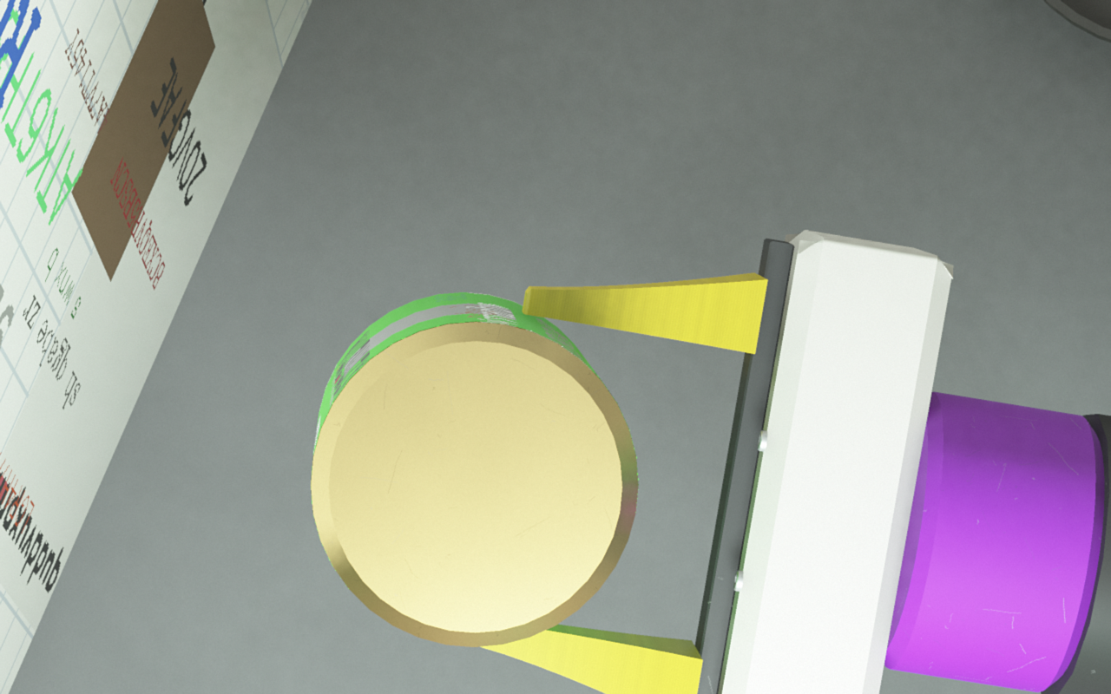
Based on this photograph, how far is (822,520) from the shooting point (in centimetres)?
81.8

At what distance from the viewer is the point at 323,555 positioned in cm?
103.8

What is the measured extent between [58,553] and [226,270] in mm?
105

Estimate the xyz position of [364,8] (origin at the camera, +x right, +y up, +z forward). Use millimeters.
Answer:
(-60, 107, 1091)

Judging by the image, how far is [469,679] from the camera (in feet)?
3.367

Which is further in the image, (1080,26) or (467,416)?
(1080,26)

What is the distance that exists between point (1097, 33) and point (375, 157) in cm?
22.5

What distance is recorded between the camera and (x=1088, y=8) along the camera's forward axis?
3.527ft

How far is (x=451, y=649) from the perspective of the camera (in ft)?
3.376

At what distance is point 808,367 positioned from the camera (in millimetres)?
815

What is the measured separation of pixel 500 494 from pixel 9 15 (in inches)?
6.33

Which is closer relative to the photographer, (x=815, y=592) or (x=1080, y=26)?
(x=815, y=592)

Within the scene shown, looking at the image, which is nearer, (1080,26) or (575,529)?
(575,529)

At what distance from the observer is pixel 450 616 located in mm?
778

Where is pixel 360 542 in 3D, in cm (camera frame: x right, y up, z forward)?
(-4.4, -4.4, 77.6)

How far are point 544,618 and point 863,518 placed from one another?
0.087m

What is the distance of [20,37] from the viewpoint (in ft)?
2.678

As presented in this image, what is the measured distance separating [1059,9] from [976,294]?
9.0 cm

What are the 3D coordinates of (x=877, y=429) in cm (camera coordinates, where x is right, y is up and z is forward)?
(7.6, -2.0, 81.7)

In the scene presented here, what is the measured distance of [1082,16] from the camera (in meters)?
1.068

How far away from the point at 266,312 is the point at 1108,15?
0.910ft
